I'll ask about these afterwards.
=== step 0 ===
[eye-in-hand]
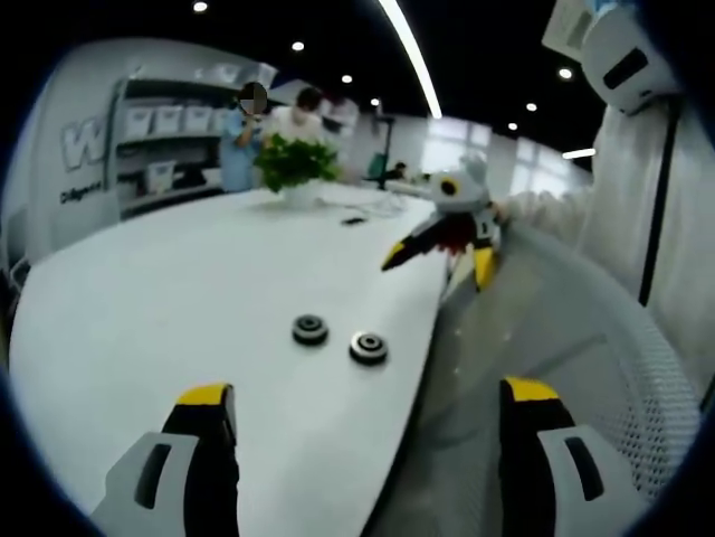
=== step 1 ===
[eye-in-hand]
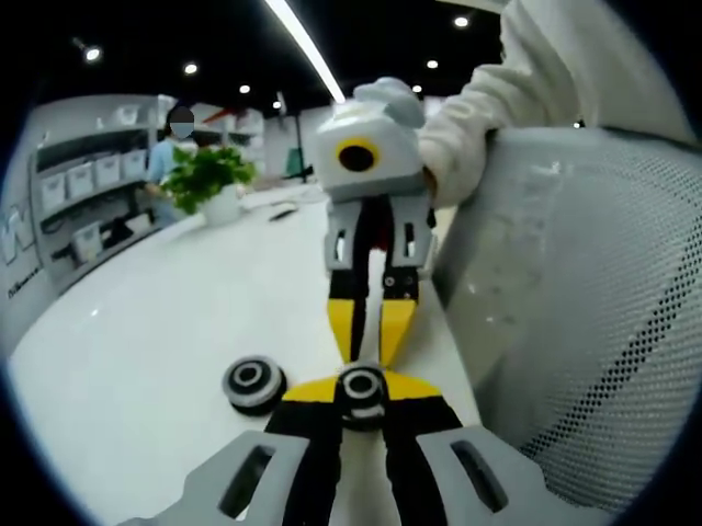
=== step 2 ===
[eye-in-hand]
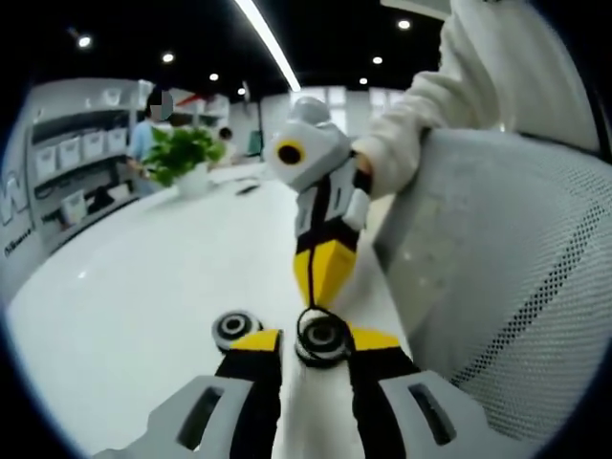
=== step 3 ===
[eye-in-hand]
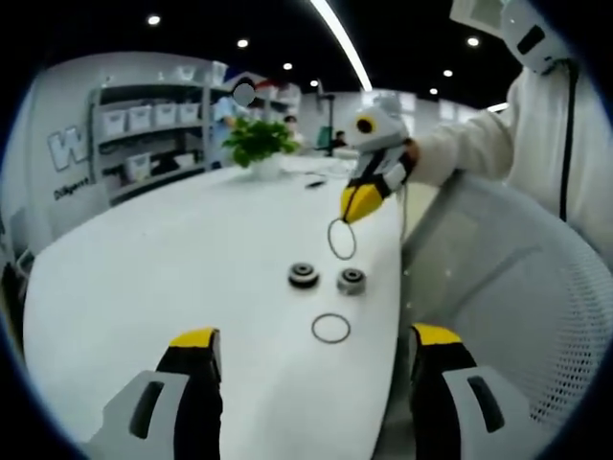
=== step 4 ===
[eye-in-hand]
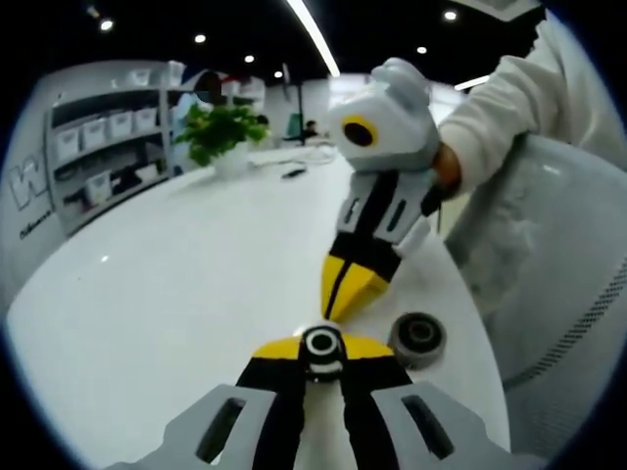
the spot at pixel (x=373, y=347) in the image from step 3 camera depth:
189 millimeters
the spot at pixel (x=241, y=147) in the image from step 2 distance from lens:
4515 millimeters
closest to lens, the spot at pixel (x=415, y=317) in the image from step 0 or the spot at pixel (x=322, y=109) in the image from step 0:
the spot at pixel (x=415, y=317) in the image from step 0
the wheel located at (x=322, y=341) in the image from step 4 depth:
122 millimeters
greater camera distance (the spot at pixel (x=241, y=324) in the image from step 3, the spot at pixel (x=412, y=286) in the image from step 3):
the spot at pixel (x=412, y=286) in the image from step 3
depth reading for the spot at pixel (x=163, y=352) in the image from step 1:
161 millimeters
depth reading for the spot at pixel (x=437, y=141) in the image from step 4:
131 millimeters
